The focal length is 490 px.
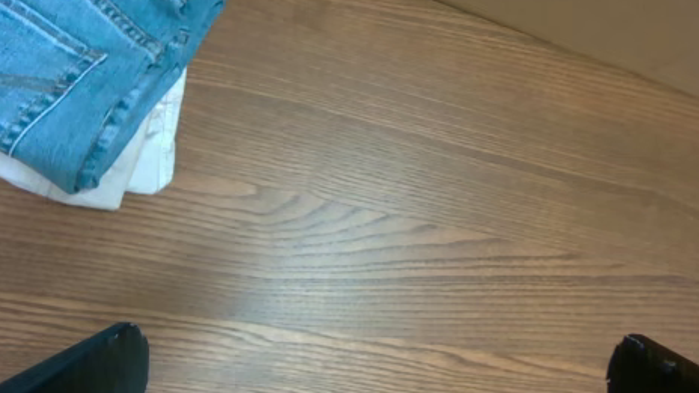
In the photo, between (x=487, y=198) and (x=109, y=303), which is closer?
(x=109, y=303)

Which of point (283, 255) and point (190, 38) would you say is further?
point (283, 255)

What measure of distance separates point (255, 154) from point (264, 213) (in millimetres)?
56

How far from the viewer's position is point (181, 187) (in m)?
0.447

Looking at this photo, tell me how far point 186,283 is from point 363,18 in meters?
0.322

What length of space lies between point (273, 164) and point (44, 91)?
7.64 inches

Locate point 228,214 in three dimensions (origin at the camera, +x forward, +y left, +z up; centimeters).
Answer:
(45.5, 10.9, -1.6)

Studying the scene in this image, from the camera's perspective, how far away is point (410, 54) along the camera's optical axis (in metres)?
0.532

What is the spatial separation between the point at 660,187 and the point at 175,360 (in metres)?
0.601

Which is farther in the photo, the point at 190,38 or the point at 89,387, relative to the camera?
the point at 190,38

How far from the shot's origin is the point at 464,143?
21.07 inches

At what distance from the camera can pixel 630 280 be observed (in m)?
0.574

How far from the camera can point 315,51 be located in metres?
0.502

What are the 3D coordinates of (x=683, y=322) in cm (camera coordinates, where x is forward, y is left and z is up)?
(58.8, -41.9, -15.9)

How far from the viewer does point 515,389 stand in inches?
20.09

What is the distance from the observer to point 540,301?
53.4cm

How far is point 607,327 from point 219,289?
0.436 metres

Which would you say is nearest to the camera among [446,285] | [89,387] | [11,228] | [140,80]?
[89,387]

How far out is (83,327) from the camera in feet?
1.349

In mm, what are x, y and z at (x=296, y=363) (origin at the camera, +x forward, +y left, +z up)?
(453, 47, -151)

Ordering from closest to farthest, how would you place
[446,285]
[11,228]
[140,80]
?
[140,80]
[11,228]
[446,285]

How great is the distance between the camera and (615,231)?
57.8cm

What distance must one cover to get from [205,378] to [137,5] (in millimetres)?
303
